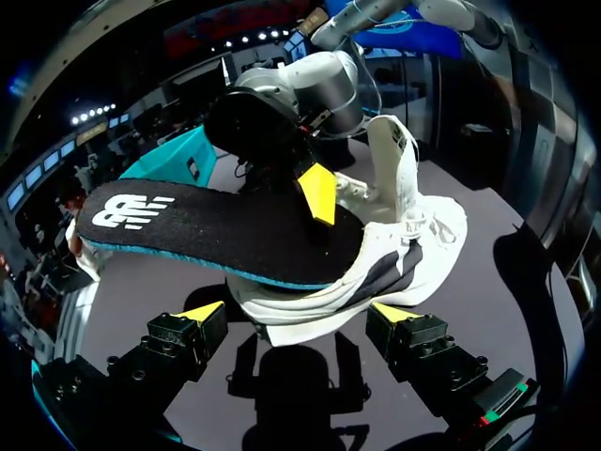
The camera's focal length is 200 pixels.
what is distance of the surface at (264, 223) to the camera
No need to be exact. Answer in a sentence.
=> The surface at (264, 223) sits 12 cm from the camera.
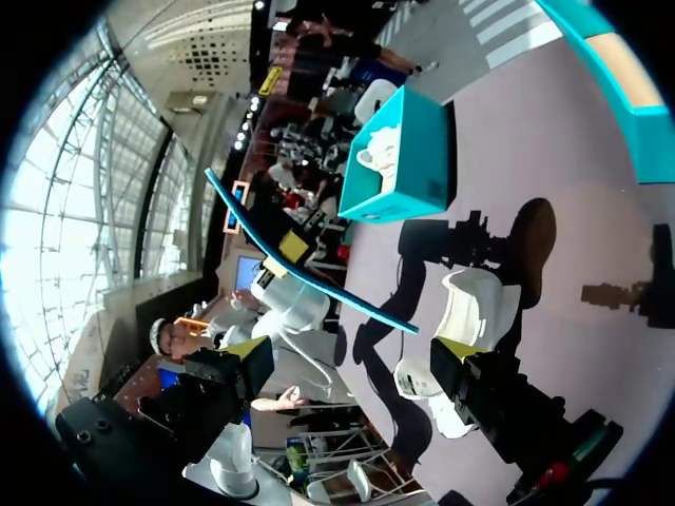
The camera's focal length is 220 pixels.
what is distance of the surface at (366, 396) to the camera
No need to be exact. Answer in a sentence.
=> The surface at (366, 396) sits 64 cm from the camera.
